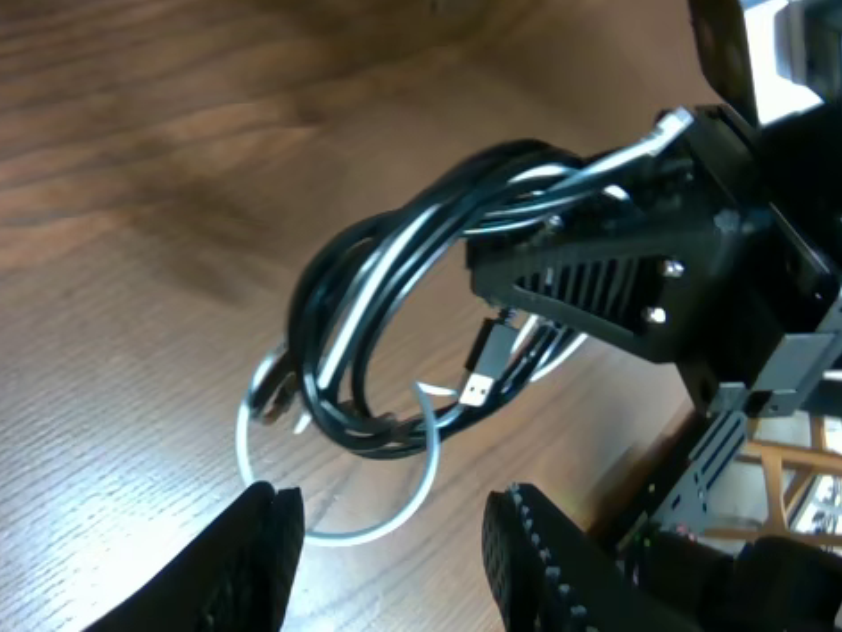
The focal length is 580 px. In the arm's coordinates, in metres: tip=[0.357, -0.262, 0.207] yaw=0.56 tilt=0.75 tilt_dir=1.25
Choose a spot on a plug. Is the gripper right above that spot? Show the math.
Plug: pixel (487, 361)
Going straight down, the gripper lands at: (126, 378)
Gap right in the image: about 0.098 m
Gap up in the image: about 0.014 m
Image right, in the arm's axes = (cos(yaw), sin(yaw)) = (cos(0.56), sin(0.56)) = (0.847, 0.531)
Image up, in the arm's axes = (-sin(yaw), cos(yaw)) = (-0.531, 0.847)
Move = gap right * image right + gap up * image up = 0.098 * (0.847, 0.531) + 0.014 * (-0.531, 0.847) = (0.076, 0.064) m
Target = tip + move = (0.357, -0.262) + (0.076, 0.064) = (0.433, -0.198) m
Distance to move = sqrt(0.076^2 + 0.064^2) = 0.099 m
Lined up (within 0.02 m)? 0.099 >= 0.02, so no
